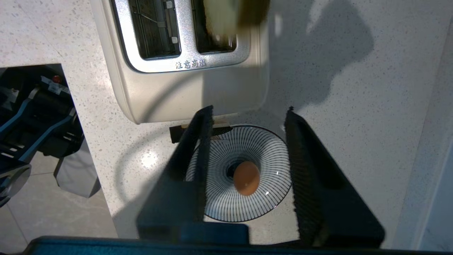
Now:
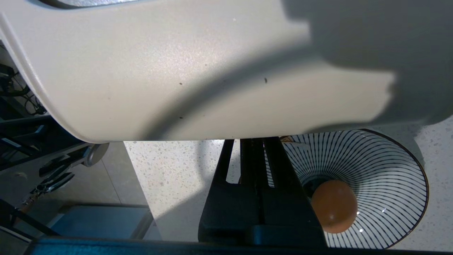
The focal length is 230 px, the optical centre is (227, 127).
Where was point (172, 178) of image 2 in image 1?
[131, 177]
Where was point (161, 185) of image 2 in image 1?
[121, 184]
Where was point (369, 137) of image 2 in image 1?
[260, 133]
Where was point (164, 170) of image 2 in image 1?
[125, 171]
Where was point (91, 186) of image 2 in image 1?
out of view
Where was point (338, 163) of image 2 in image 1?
[246, 151]
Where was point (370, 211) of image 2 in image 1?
[267, 181]
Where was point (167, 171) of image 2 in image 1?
[128, 172]
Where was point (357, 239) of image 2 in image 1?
[262, 201]
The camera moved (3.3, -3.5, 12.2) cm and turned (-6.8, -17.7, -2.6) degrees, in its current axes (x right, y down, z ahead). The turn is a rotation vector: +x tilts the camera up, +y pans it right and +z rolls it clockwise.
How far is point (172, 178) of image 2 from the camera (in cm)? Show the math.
In image 1: (131, 177)
Lens distortion: small
Without the rotation = (131, 177) rotated by (6.8, 17.7, 2.6) degrees = (207, 144)
Disparity in x = 207 - 172 = 35 px
Pixels from centre = 207 - 227 = -20 px
Depth = (focal length * move right - pixels from centre * move ahead) / disparity = (230 * 3.3 - (-20) * 12.2) / 35 = (759 - (-244)) / 35 = 1003 / 35 = 28.7 cm
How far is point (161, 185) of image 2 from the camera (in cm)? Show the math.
In image 1: (121, 184)
Lens distortion: small
Without the rotation = (121, 184) rotated by (6.8, 17.7, 2.6) degrees = (198, 149)
Disparity in x = 198 - 161 = 37 px
Pixels from centre = 198 - 227 = -29 px
Depth = (focal length * move right - pixels from centre * move ahead) / disparity = (230 * 3.3 - (-29) * 12.2) / 37 = (759 - (-353.8)) / 37 = 1112.8 / 37 = 30.1 cm
